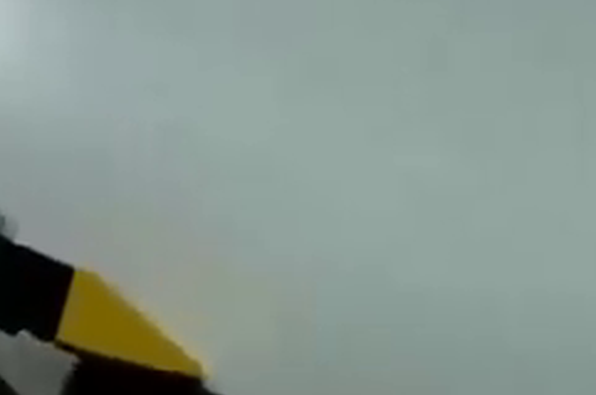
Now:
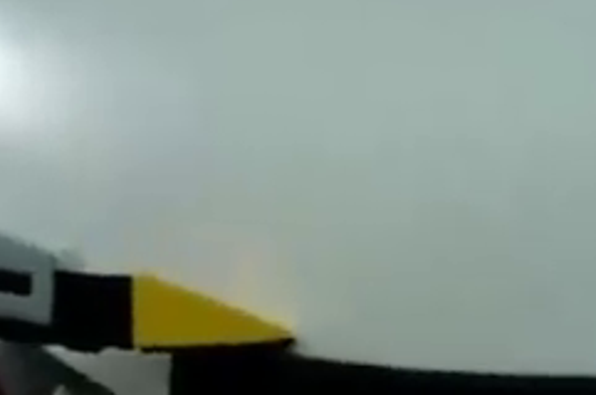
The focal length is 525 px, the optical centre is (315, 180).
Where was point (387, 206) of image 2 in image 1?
[329, 273]
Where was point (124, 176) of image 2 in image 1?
[68, 153]
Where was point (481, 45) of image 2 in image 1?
[459, 158]
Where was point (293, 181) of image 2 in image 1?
[243, 220]
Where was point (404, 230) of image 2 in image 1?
[339, 301]
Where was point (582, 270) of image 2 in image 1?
[494, 382]
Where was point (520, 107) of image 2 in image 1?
[479, 224]
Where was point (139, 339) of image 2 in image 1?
[62, 336]
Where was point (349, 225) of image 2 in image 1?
[287, 280]
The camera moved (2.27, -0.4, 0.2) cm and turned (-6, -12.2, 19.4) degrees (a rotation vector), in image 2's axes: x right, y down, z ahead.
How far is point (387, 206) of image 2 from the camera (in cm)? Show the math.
In image 1: (329, 273)
Lens distortion: small
Corrected for the turn = (329, 273) rotated by (6, 12.2, -19.4) degrees = (462, 191)
Shift in x = 462 - 387 = 75 px
Pixels from centre = 462 - 315 = 147 px
Depth = (focal length * move right - pixels from centre * move ahead) / shift = (525 * 2.27 - 147 * 0.2) / 75 = (1191.75 - 29.4) / 75 = 1162.35 / 75 = 15.5 cm
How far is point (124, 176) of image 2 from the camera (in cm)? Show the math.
In image 1: (68, 153)
Lens distortion: too large to triangulate
Estimated depth ≈ 22.6 cm
